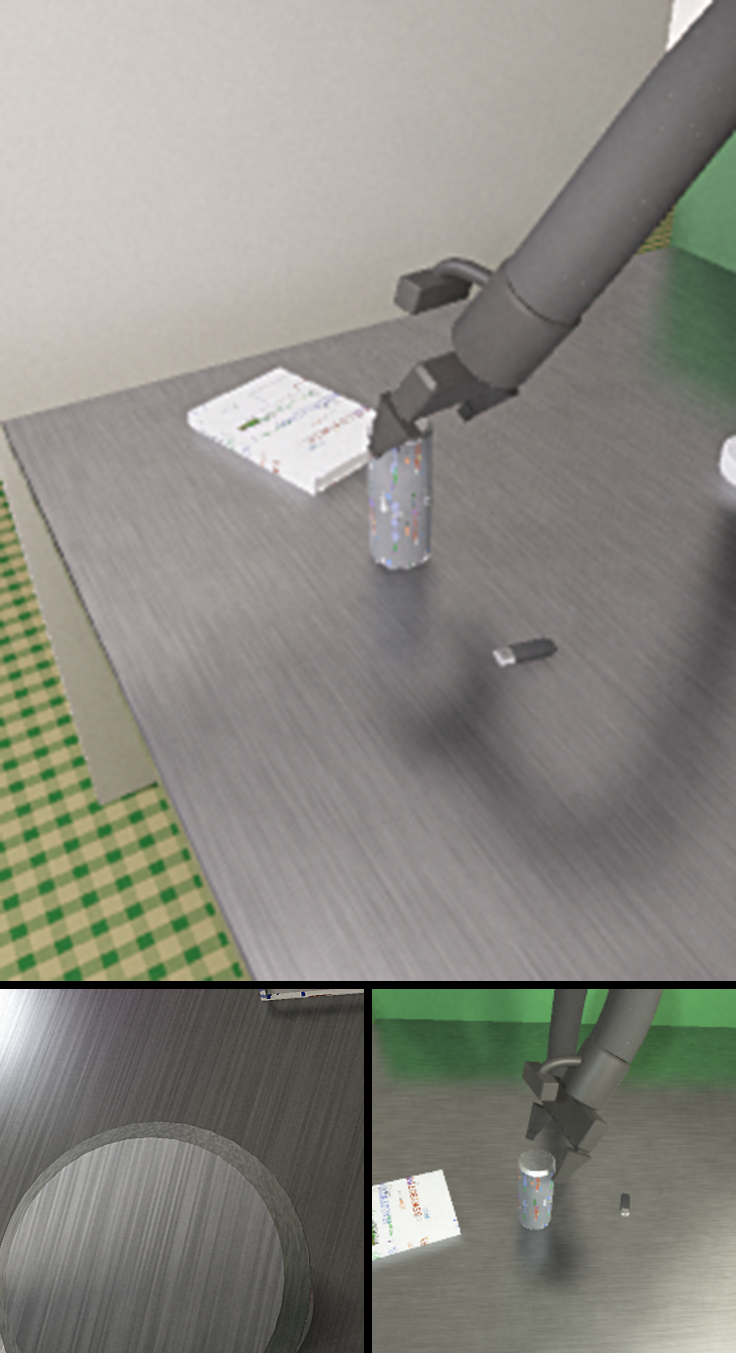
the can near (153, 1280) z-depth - 0.10 meters
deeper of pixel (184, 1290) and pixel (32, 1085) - pixel (32, 1085)
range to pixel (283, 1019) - 0.25 meters
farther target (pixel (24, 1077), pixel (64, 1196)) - pixel (24, 1077)
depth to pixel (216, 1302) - 0.09 meters
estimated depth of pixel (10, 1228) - 0.11 meters
